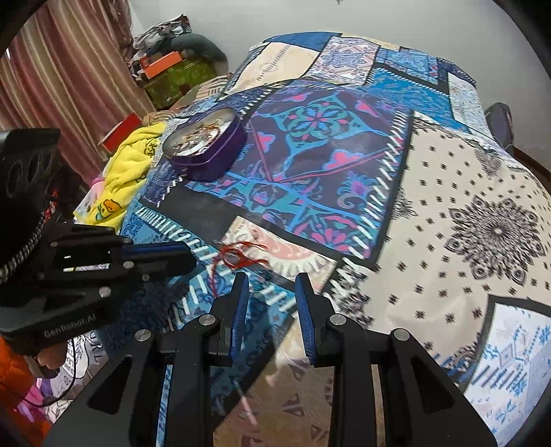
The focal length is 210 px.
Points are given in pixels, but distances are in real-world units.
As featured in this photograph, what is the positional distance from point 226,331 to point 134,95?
198.9 centimetres

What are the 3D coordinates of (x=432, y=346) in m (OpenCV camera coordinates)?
(0.102, 0.074, 0.087)

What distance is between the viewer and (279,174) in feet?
0.63

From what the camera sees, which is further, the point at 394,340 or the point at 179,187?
the point at 179,187

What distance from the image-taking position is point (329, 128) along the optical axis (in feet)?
0.66

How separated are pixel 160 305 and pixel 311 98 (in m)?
0.28

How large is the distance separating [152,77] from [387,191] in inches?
68.32

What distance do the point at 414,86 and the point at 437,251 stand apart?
0.50 meters

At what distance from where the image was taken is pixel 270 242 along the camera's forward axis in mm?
159

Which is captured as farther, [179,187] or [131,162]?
[131,162]

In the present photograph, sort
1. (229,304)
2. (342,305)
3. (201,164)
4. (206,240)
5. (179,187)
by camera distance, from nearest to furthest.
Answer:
1. (229,304)
2. (342,305)
3. (206,240)
4. (201,164)
5. (179,187)

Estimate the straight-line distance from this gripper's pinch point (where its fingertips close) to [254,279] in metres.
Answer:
0.02

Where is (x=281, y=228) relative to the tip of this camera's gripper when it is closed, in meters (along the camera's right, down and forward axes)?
(0.009, -0.036, 0.036)

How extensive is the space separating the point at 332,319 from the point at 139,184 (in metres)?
0.50

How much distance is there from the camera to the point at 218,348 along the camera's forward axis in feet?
0.22

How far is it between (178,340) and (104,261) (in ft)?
0.36

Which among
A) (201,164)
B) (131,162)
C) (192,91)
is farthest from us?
(192,91)

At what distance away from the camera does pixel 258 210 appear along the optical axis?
176 mm

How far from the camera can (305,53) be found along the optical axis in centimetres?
47.8

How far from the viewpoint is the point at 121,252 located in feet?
0.39

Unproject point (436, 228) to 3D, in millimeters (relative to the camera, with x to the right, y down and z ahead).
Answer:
(142, 1, 139)

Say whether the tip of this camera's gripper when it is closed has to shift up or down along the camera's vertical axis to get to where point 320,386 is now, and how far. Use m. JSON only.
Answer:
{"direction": "down", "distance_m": 0.054}

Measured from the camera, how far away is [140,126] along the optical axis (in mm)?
947

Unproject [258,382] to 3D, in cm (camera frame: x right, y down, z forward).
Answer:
(-0.6, 9.2, 10.1)

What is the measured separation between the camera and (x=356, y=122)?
0.630ft

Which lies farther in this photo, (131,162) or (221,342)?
(131,162)

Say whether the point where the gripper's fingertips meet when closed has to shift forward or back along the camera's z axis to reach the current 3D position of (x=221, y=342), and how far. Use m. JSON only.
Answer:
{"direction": "back", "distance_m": 0.060}
